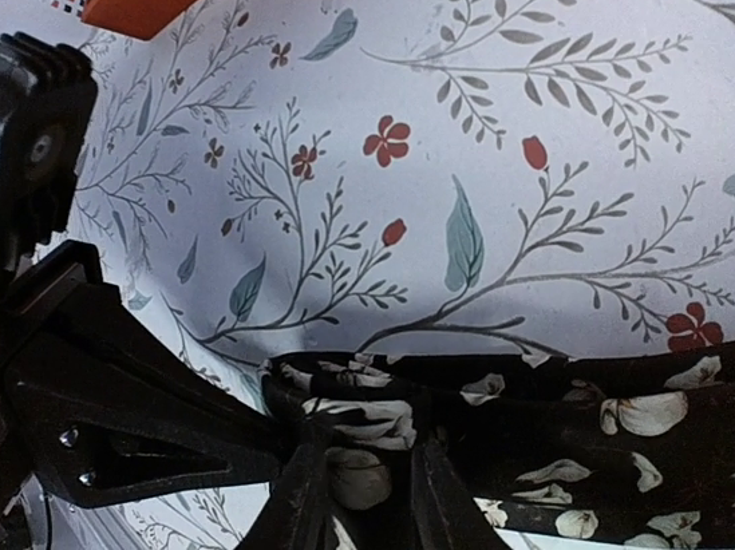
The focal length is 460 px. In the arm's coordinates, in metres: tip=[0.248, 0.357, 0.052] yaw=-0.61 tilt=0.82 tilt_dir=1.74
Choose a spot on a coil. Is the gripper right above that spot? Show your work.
Coil: at (367, 422)
Where the gripper would land: (402, 441)
Offset right in the picture ≈ -0.008 m
Offset up in the picture ≈ 0.004 m
Picture right, in the arm's axes = (cos(yaw), sin(yaw)) = (cos(-0.61), sin(-0.61)) = (0.820, -0.573)
Picture up, in the arm's axes = (-sin(yaw), cos(yaw)) = (0.573, 0.820)
Move = offset right · picture right + offset up · picture up = -0.008 · (0.820, -0.573) + 0.004 · (0.573, 0.820) = (-0.004, 0.008) m
Target = tip + move = (0.248, 0.357) + (-0.004, 0.008) = (0.244, 0.365) m
Length of the move = √((-0.004)² + 0.008²) = 0.009 m
Lined up (within 0.02 m)? 0.009 < 0.02, so yes
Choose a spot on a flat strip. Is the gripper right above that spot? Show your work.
Flat strip: at (628, 430)
Where the gripper would land: (402, 441)
Offset right in the picture ≈ 0.053 m
Offset up in the picture ≈ 0.004 m
Picture right, in the arm's axes = (cos(yaw), sin(yaw)) = (cos(-0.61), sin(-0.61)) = (0.820, -0.573)
Picture up, in the arm's axes = (-sin(yaw), cos(yaw)) = (0.573, 0.820)
Move = offset right · picture right + offset up · picture up = 0.053 · (0.820, -0.573) + 0.004 · (0.573, 0.820) = (0.046, -0.027) m
Target = tip + move = (0.248, 0.357) + (0.046, -0.027) = (0.294, 0.330) m
Length of the move = √(0.046² + (-0.027)²) = 0.053 m
Lined up (within 0.02 m)? 0.053 ≥ 0.02, so no
